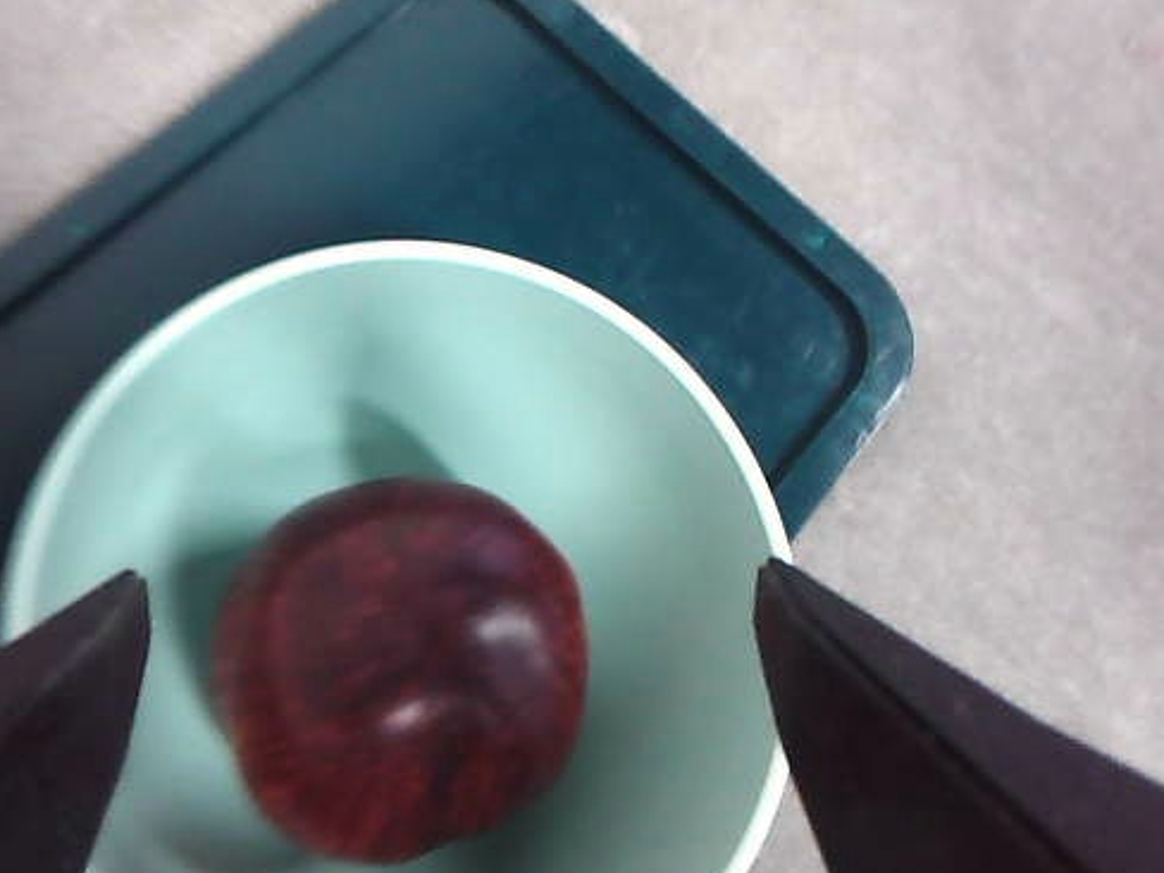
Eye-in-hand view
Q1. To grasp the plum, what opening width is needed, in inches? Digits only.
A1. 2.3

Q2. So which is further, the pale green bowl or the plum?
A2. pale green bowl

